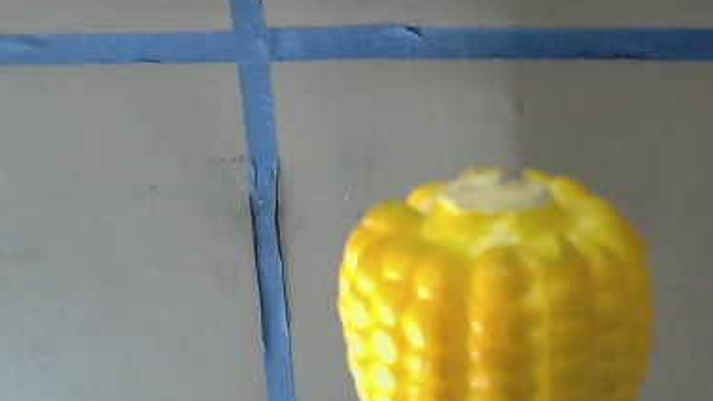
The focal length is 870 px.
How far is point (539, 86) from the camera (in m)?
0.267
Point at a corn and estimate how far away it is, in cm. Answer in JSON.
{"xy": [496, 309], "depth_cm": 12.3}
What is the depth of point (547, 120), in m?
0.270
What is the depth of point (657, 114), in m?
0.266
